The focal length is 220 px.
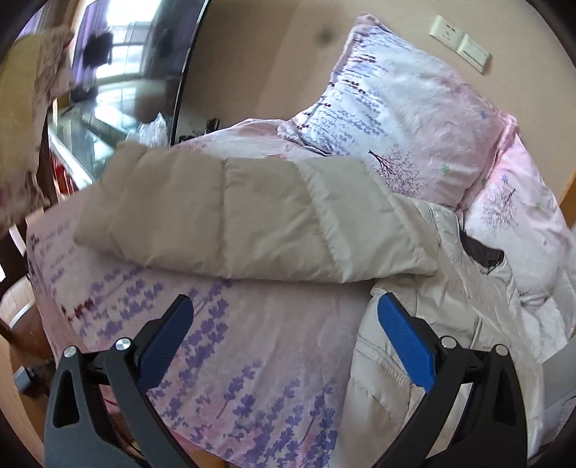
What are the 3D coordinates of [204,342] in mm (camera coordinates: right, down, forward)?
(-56, 73, 130)

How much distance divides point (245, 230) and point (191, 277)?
2.33 inches

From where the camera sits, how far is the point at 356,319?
19.1 cm

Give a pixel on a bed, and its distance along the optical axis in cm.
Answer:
(251, 361), 13.3 cm

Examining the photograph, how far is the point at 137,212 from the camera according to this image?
0.479 ft

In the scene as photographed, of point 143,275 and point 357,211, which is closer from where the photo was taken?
point 143,275

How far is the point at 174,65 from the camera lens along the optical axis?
0.435m

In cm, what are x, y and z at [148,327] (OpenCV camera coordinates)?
(-5.7, 3.8, 7.3)

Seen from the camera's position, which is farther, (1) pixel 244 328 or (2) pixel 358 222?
(2) pixel 358 222

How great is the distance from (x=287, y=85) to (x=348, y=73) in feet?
0.658

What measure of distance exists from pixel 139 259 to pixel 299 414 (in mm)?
158

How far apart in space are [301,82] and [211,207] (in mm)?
527

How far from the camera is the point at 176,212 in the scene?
0.167m

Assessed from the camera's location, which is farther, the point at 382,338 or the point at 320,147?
the point at 320,147

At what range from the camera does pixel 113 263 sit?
0.139 m

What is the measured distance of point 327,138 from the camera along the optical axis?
1.391 ft

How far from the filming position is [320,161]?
286 mm

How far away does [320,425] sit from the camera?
111 millimetres
